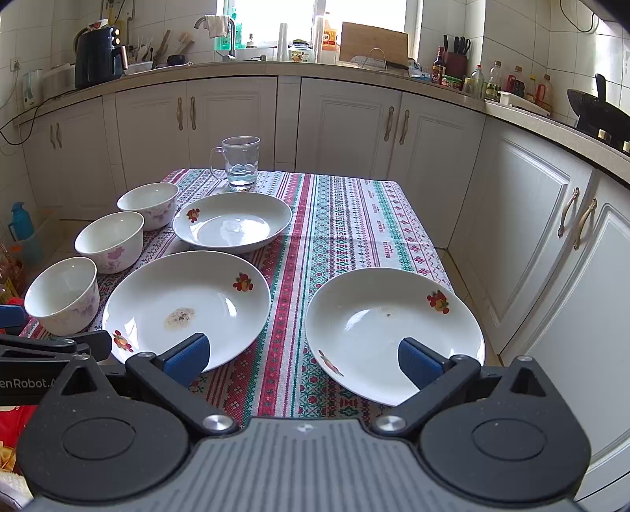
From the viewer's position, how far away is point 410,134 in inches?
39.41

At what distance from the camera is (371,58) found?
1.14 meters

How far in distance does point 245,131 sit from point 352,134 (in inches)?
16.27

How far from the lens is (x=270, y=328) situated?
0.30 metres

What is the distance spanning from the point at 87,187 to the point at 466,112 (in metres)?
1.81

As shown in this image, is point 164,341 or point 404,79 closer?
point 164,341

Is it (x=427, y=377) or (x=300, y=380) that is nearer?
(x=427, y=377)

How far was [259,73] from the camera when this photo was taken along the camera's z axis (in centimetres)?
86.9

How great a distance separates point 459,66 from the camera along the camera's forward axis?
105.8 centimetres

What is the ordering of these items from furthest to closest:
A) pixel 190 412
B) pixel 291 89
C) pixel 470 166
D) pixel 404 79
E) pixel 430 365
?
pixel 470 166
pixel 291 89
pixel 404 79
pixel 430 365
pixel 190 412

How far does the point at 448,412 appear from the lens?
56 mm

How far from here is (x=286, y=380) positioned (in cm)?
24.8

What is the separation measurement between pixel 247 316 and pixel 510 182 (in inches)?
38.02

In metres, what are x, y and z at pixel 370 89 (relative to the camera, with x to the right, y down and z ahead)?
(0.239, -0.663, 0.912)

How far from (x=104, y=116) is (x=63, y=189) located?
561 mm

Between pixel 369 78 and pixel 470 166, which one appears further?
pixel 470 166

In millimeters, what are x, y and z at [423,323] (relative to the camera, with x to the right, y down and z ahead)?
(131, 59, 305)

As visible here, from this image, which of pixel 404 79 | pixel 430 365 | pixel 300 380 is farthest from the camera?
pixel 404 79

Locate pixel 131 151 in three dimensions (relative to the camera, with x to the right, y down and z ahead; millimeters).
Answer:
(-792, -541, 1083)

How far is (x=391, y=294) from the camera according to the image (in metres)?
0.33

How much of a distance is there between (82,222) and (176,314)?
156.0 centimetres

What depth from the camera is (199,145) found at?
108.1 cm

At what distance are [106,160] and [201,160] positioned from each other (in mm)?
524
